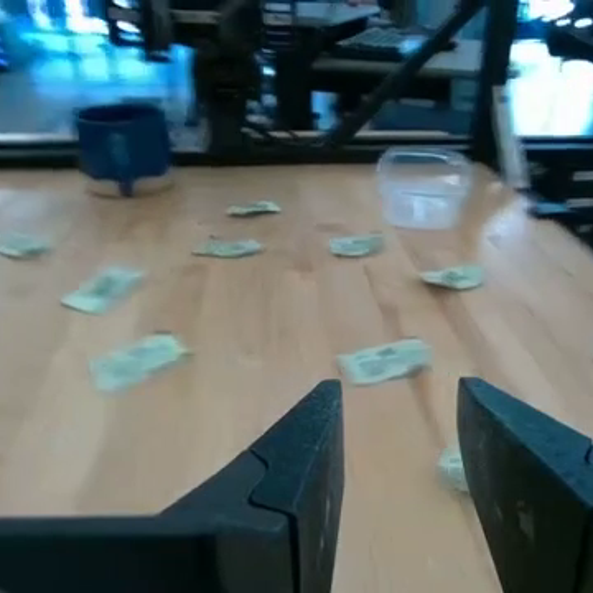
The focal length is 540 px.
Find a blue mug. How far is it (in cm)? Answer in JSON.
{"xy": [121, 130], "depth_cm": 56.1}
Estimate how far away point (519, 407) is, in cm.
8.9
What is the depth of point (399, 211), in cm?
57.3
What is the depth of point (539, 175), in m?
0.799
